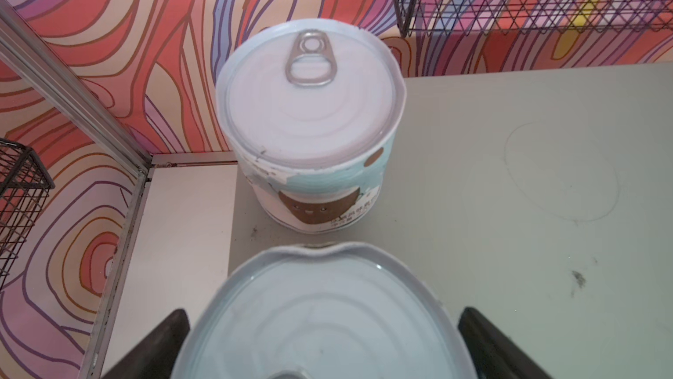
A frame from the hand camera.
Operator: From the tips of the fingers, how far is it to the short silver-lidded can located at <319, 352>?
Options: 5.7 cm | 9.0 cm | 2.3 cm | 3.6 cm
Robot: 2.3 cm
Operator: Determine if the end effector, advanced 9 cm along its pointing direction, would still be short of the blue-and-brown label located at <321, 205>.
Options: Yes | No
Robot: No
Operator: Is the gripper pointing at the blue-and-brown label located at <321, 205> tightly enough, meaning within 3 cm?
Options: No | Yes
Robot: Yes
